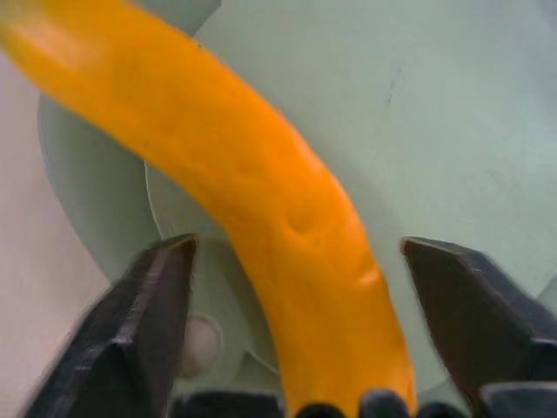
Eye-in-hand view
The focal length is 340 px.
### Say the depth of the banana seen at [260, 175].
8.3 centimeters

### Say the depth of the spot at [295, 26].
12.7 centimeters

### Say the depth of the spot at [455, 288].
7.8 centimeters

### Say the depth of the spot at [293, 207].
8.4 centimeters

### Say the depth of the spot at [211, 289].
10.6 centimeters

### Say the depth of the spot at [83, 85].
7.9 centimeters

